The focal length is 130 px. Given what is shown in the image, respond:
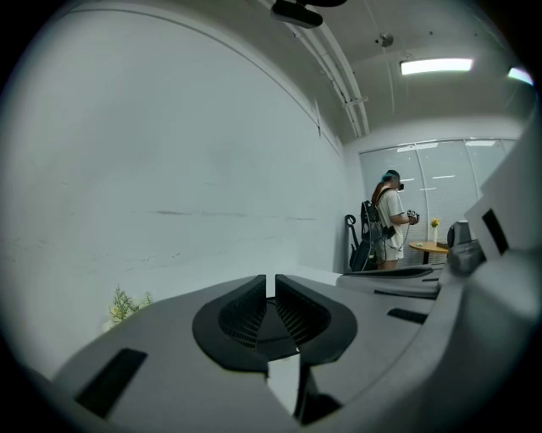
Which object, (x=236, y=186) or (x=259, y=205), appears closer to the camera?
(x=236, y=186)

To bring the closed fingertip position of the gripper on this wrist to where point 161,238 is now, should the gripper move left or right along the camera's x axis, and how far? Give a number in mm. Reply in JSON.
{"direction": "left", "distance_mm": 309}

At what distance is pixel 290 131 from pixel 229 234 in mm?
796

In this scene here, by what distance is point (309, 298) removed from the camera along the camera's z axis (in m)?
0.068

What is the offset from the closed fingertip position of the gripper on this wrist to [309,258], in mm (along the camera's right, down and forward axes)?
(283, 266, 796)

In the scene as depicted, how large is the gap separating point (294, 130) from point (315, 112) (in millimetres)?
866

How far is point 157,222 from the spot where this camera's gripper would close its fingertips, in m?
0.362

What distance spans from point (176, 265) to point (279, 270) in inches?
19.42

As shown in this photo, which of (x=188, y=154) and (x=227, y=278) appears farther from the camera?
(x=227, y=278)

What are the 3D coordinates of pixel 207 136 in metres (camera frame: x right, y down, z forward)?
(-0.223, -0.284, 0.388)

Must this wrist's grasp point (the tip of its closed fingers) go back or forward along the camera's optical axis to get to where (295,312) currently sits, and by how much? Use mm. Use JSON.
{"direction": "back", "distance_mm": 32}

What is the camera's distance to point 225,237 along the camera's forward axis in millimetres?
438

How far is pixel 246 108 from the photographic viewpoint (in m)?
0.518

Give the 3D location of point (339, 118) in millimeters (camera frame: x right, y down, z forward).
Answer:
(1538, -2179, 2262)

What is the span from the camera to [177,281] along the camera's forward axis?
0.308 meters

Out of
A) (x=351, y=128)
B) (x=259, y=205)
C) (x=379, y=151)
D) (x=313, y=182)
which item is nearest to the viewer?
(x=259, y=205)

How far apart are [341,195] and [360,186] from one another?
0.779 meters

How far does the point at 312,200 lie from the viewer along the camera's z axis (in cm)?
95.3

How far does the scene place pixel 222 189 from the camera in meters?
0.433

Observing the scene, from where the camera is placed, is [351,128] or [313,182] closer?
[313,182]

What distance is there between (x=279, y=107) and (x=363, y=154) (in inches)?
88.37

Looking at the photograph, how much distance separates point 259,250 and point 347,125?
10.379 ft

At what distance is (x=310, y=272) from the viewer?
25.28 inches

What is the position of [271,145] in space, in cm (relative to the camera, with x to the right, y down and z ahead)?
(0.5, -37.3, 63.3)

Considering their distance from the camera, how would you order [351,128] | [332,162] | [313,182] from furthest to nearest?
[351,128]
[332,162]
[313,182]

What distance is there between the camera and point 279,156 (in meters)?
0.677

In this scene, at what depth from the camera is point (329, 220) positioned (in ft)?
4.118
